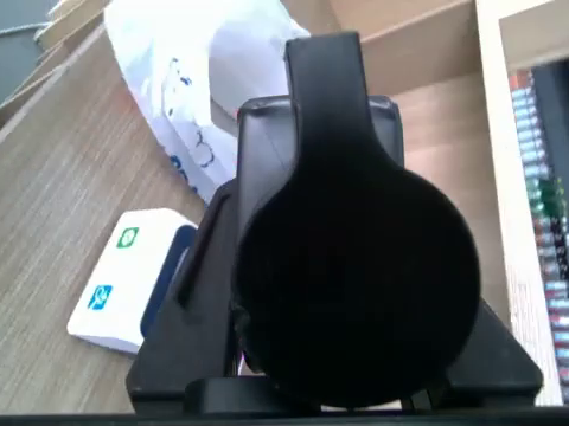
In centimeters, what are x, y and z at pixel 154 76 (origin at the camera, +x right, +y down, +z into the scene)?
(-10.1, -10.7, 29.6)

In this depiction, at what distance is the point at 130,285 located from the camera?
0.742 ft

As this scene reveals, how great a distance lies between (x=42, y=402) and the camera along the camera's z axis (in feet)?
0.698

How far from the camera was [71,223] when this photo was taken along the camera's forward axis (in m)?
0.235

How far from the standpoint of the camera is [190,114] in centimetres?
30.1

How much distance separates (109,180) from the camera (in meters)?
0.259

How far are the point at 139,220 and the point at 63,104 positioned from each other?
8.8 cm

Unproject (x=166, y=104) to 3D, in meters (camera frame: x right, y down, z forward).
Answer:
(-0.093, -0.086, 0.301)

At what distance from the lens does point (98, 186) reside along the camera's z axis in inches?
9.92

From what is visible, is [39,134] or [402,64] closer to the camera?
[39,134]

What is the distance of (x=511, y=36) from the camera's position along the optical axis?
26.51 inches

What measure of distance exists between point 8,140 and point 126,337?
5.17 inches

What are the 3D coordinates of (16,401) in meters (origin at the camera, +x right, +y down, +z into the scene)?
(-0.145, 0.103, 0.202)

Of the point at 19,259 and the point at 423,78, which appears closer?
the point at 19,259

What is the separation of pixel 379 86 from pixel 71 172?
683 millimetres

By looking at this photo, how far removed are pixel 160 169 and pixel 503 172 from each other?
12.46 inches

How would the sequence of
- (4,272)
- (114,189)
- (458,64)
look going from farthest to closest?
(458,64), (114,189), (4,272)

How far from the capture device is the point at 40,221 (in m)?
0.220

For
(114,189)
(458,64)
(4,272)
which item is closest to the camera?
(4,272)

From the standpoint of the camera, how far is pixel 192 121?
0.304 meters

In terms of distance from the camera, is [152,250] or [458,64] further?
[458,64]

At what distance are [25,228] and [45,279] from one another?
3.2cm

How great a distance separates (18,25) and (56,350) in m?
0.881
